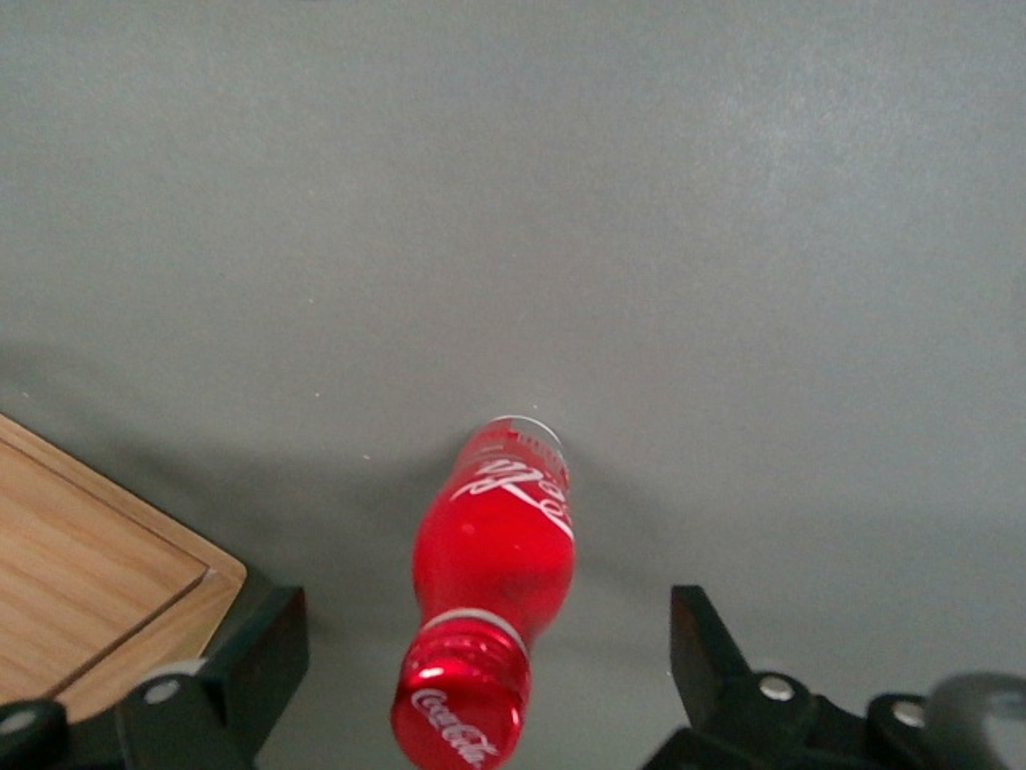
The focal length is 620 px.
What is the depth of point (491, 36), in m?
0.276
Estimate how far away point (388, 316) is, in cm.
29.7
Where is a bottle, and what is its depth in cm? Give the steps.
Position in the image: (492, 549)
Endpoints: (413, 585), (560, 605)
Span in pixels = √((560 − 413)² + (605 − 585)²) = 148 px
Actual span ≈ 4.3 cm
Depth = focal length × actual span ÷ span in pixels = 620 × 4.3 ÷ 148 = 18.0 cm
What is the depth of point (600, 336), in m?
0.296
